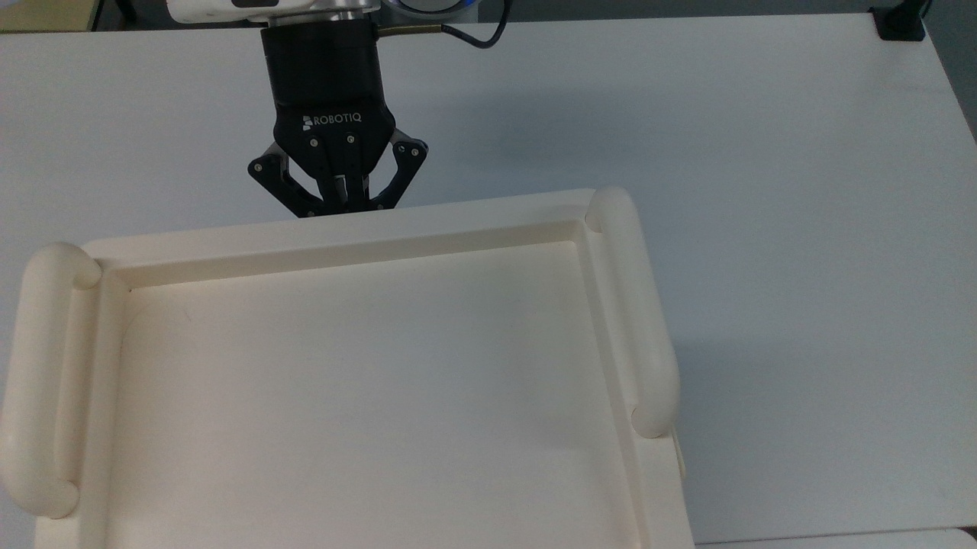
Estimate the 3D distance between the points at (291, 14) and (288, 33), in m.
0.01
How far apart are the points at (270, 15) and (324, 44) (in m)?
0.04
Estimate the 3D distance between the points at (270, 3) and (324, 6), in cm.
3.9
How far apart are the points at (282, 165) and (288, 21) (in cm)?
9.8
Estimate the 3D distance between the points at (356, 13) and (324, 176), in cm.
11.0
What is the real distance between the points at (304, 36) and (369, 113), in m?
0.07
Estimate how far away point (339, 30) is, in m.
0.43
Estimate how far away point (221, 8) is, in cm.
39.3
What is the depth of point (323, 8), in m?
0.43
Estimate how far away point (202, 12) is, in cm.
40.7
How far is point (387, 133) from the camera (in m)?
0.47
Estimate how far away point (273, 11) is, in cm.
43.2
